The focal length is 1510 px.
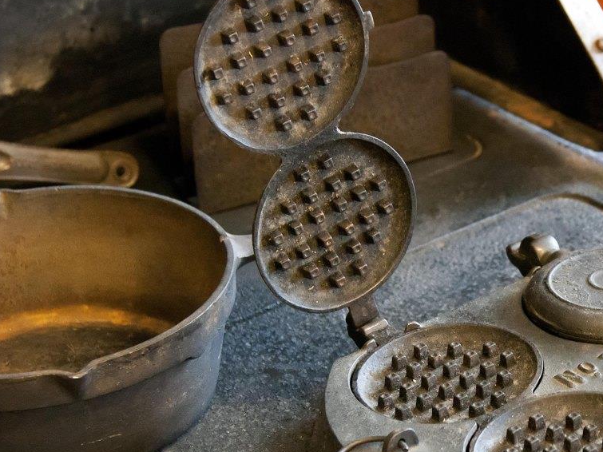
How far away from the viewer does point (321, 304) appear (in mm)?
1226

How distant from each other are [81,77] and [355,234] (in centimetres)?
64

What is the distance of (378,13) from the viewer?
66.5 inches

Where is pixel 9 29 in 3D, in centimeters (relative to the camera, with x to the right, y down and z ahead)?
(-32, -22, 171)

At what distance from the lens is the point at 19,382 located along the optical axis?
3.73ft

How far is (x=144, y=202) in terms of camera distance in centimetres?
137

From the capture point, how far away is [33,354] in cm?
138

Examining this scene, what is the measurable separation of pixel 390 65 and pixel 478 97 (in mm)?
249

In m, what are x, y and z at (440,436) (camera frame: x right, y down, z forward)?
(0.10, 0.15, 1.07)

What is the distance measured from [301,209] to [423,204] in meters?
0.40

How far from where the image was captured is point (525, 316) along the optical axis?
1.22 meters

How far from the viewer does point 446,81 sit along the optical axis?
5.37 feet

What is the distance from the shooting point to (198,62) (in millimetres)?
1125

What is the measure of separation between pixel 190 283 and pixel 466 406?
352 mm

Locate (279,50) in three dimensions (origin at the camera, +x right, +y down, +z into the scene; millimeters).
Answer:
(-16, -135, 1168)

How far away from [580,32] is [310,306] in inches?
21.9

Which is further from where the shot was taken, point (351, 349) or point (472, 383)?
point (351, 349)

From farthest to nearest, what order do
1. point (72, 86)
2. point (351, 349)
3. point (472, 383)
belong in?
point (72, 86) > point (351, 349) > point (472, 383)

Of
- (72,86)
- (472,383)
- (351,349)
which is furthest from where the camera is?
(72,86)

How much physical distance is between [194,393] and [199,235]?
17 centimetres

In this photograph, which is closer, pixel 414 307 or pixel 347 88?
pixel 347 88

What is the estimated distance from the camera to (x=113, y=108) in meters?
1.81

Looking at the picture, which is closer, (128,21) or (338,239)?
(338,239)
